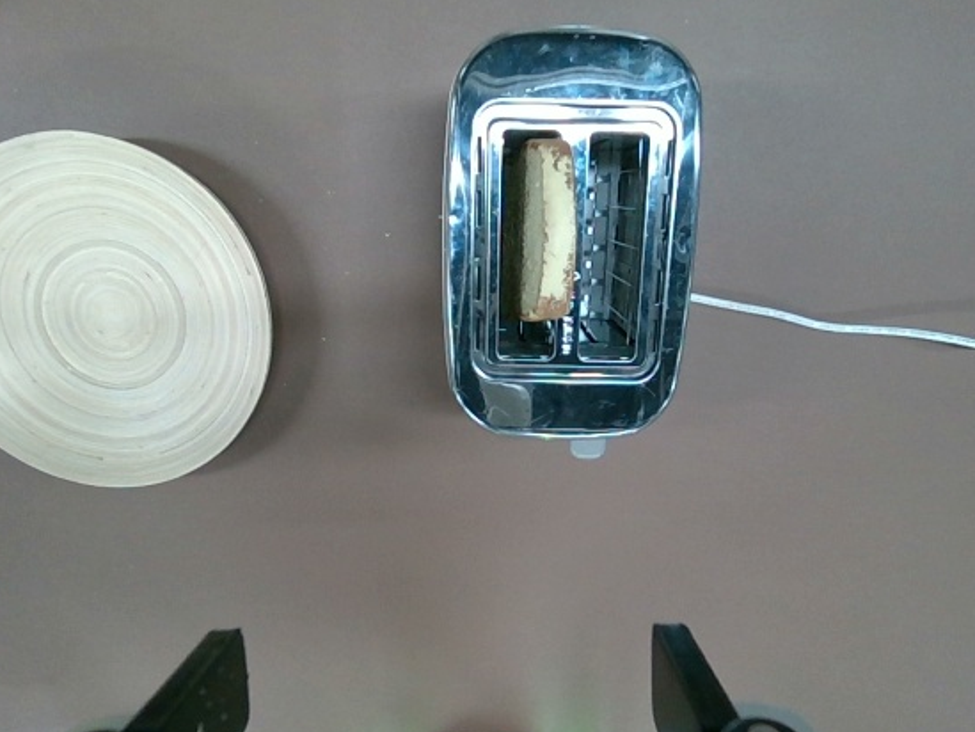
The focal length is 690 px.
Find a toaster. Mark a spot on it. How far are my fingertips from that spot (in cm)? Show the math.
Where the fingertips would meet: at (450, 638), depth: about 16.4 cm
Toaster: at (574, 237), depth: about 37.4 cm
Ahead = object depth - fingertip depth = 37.4 - 16.4 = 21.0 cm
Right of the fingertips: about 5.3 cm
Down from the fingertips: about -14.2 cm
Total distance = sqrt(ahead^2 + right^2 + down^2) = sqrt(21.0^2 + 5.3^2 + (-14.2)^2) = 25.9 cm
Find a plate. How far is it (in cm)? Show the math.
Pixel: (93, 308)
Edge pixels: (98, 135), (98, 485)
Size in the image = 485 - 135 = 350 px
Physical size: about 30.0 cm
Depth = focal length * physical size / size in the image = 690 * 30.0 / 350 = 59.1 cm
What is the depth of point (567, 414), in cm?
44.8
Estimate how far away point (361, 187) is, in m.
0.585
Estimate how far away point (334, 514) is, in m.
0.665
